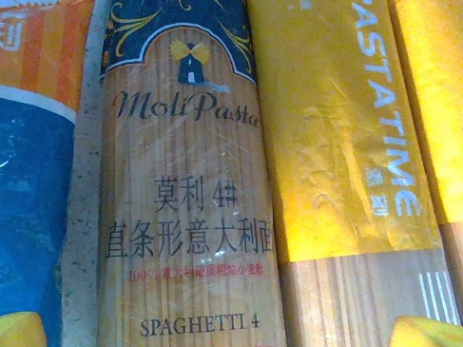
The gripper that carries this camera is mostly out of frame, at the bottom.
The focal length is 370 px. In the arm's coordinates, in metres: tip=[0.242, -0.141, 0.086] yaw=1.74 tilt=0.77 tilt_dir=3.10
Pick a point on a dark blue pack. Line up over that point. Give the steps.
Dark blue pack: pixel (186, 209)
Going straight down, the gripper lands at: (191, 324)
Error right in the picture: about -0.003 m
Error up in the picture: about 0.043 m
Picture right, in the arm's axes = (cos(yaw), sin(yaw)) = (cos(1.74), sin(1.74)) = (-0.168, 0.986)
Picture up, in the arm's axes = (-sin(yaw), cos(yaw)) = (-0.986, -0.168)
Move = error right * picture right + error up * picture up = -0.003 * (-0.168, 0.986) + 0.043 * (-0.986, -0.168) = (-0.042, -0.010) m
Target = tip + move = (0.242, -0.141) + (-0.042, -0.010) = (0.200, -0.151) m
Length of the move = sqrt((-0.042)^2 + (-0.010)^2) = 0.043 m
Lined up before the move (within 0.02 m)? 0.043 >= 0.02, so no
